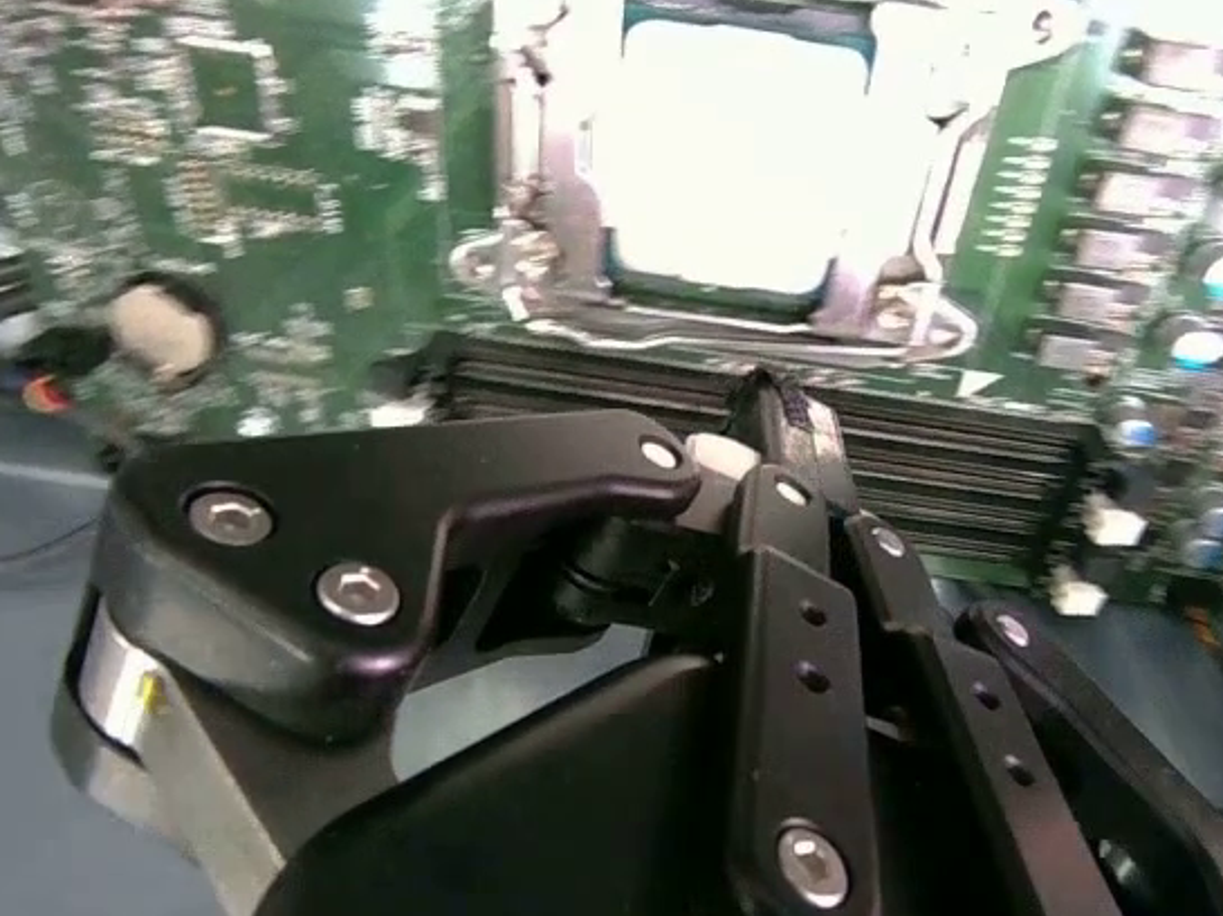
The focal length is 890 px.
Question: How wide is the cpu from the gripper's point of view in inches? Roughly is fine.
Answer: 2 inches

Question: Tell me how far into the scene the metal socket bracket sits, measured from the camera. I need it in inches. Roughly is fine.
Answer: 7 inches

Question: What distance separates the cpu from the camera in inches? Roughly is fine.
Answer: 6 inches

